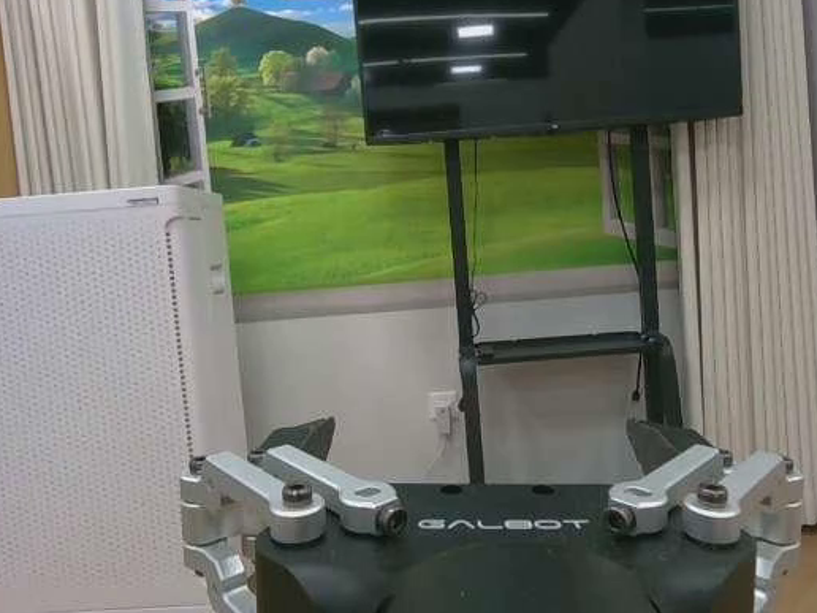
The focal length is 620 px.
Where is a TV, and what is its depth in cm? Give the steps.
Pixel: (542, 19)
Edges: (357, 29), (736, 4)
Size in the image = sqrt((736 - 357)**2 + (29 - 4)**2) = 380 px
True size ~ 95.9 cm
Distance = focal length * true size / size in the image = 620 * 95.9 / 380 = 156.5 cm
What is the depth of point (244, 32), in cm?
183.7
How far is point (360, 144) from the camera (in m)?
1.844
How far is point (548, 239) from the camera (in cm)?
184.8
